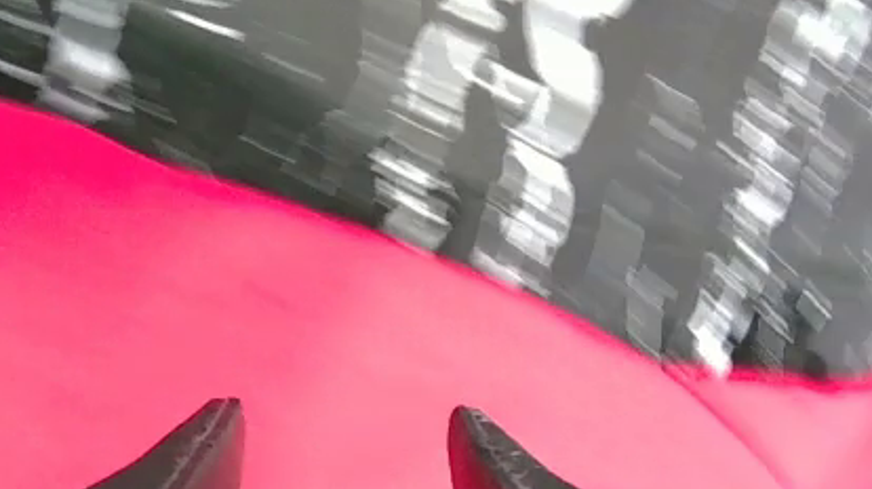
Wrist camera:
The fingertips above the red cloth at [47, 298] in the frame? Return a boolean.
False
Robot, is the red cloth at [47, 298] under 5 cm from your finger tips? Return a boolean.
False
